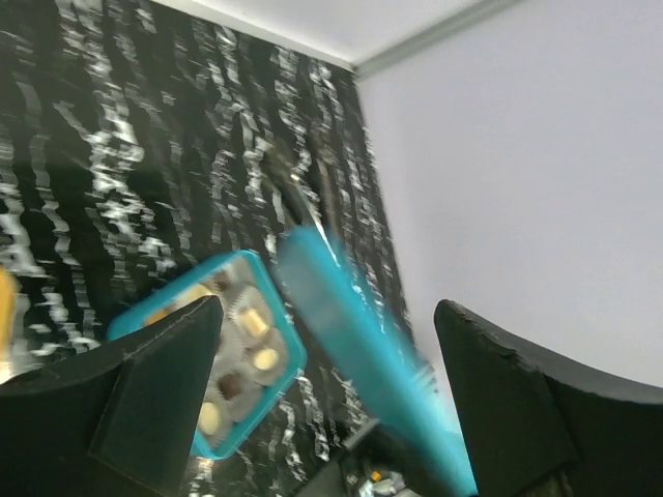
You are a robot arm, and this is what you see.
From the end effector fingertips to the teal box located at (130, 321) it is 12.7 in.
